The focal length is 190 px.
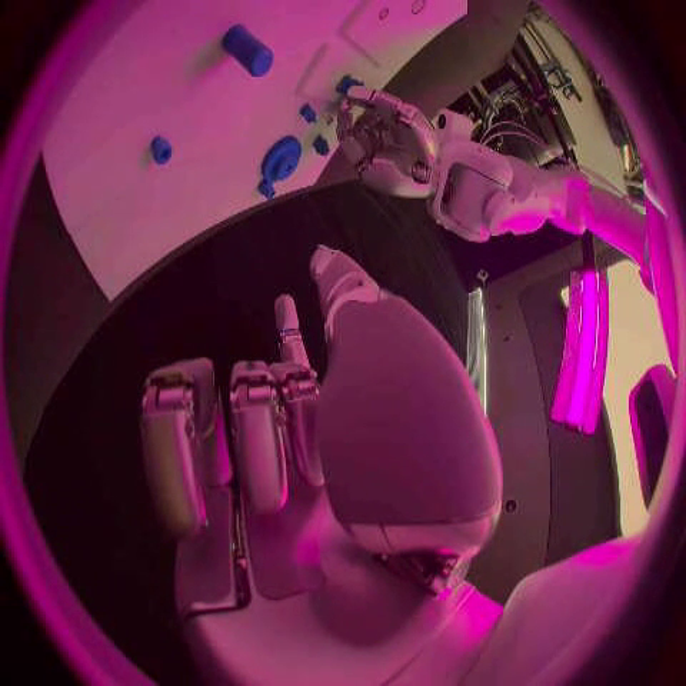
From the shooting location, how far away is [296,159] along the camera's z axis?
0.713 feet

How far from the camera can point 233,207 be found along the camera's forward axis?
0.746ft

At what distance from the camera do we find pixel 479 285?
7.024 ft

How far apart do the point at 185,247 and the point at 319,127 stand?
23.3 centimetres

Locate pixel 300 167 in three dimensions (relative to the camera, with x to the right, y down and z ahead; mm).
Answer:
(-64, -240, 276)

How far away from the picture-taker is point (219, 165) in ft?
0.481

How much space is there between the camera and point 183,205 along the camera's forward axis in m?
0.146

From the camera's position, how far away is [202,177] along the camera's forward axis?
14.1cm

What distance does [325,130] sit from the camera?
0.744ft

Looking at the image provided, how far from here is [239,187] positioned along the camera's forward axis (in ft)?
0.669

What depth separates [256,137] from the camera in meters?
0.154

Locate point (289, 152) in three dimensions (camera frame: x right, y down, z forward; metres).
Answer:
(-0.063, -0.199, 0.200)

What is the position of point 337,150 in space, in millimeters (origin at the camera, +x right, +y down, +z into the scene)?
(0, -311, 317)

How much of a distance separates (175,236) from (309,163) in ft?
0.784
